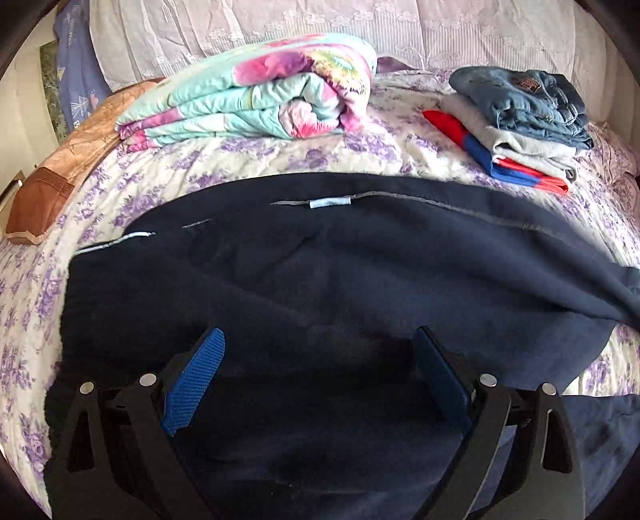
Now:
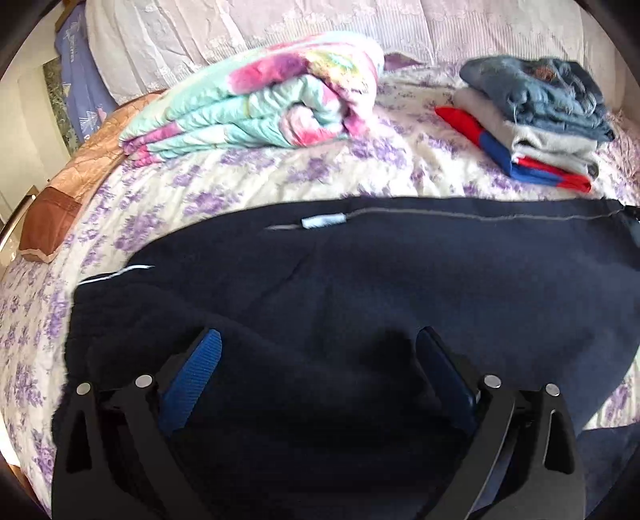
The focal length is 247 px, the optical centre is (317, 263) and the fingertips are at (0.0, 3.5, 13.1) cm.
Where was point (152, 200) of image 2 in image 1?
[152, 181]
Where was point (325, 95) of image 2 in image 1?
[325, 93]
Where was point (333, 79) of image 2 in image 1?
[335, 79]
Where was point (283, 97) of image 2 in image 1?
[285, 91]
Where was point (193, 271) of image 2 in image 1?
[197, 240]
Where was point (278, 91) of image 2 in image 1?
[281, 85]
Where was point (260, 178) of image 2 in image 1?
[261, 164]
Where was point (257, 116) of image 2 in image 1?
[259, 107]
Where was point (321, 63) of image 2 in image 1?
[324, 63]
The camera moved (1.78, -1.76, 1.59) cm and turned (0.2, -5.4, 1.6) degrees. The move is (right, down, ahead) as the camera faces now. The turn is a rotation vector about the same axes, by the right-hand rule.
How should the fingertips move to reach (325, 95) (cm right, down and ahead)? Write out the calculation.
Same point in image 1: (325, 93)
Lens distortion: noticeable, but triangulation still works here
Corrected for the turn = (325, 93) rotated by (-0.2, 5.4, -1.6) degrees = (344, 93)
Parallax in x = 344 - 325 = 19 px
Pixels from centre = 344 - 317 = 27 px
Depth = (focal length * move right - pixels from centre * move ahead) / parallax = (247 * 1.78 - 27 * 1.59) / 19 = (439.66 - 42.93) / 19 = 396.73 / 19 = 20.9 cm
Right of the camera ~ 0.8 cm
Down from the camera ~ -17.0 cm
Offset = (right, down, depth) - fingertips = (0.8, -17.0, 20.9) - (0.0, 3.5, 13.1) = (0.8, -20.5, 7.8) cm
Between the fingers? no
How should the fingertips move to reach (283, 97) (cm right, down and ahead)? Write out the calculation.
Same point in image 1: (285, 91)
Lens distortion: noticeable, but triangulation still works here
Corrected for the turn = (285, 91) rotated by (-0.2, 5.4, -1.6) degrees = (304, 94)
Parallax in x = 304 - 283 = 21 px
Pixels from centre = 304 - 317 = -13 px
Depth = (focal length * move right - pixels from centre * move ahead) / parallax = (247 * 1.78 - (-13) * 1.59) / 21 = (439.66 - (-20.67)) / 21 = 460.33 / 21 = 21.9 cm
Right of the camera ~ -3.8 cm
Down from the camera ~ -17.8 cm
Offset = (right, down, depth) - fingertips = (-3.8, -17.8, 21.9) - (0.0, 3.5, 13.1) = (-3.8, -21.3, 8.8) cm
Between the fingers? no
